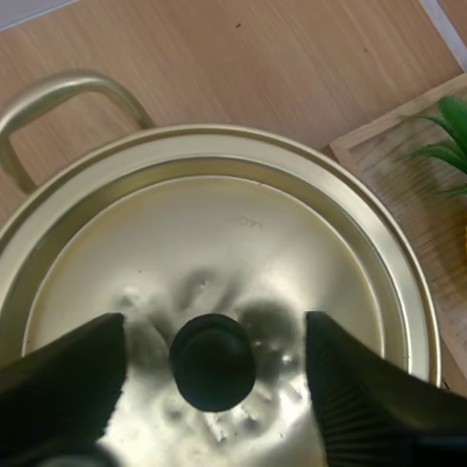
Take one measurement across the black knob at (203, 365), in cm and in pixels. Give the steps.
Real size ≈ 2.4 cm
Edge pixels: (173, 374), (252, 352)
Size in pixels = √((252 − 173)² + (374 − 352)²) = 82 px
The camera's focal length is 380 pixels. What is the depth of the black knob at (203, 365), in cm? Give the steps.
Depth = focal length × real size / size in pixels = 380 × 2.4 / 82 = 11.1 cm
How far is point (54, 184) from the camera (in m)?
0.133
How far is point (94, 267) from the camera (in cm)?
13.7
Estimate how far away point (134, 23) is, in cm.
22.4
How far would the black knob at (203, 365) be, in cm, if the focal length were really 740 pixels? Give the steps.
Depth = focal length × real size / size in pixels = 740 × 2.4 / 82 = 21.7 cm
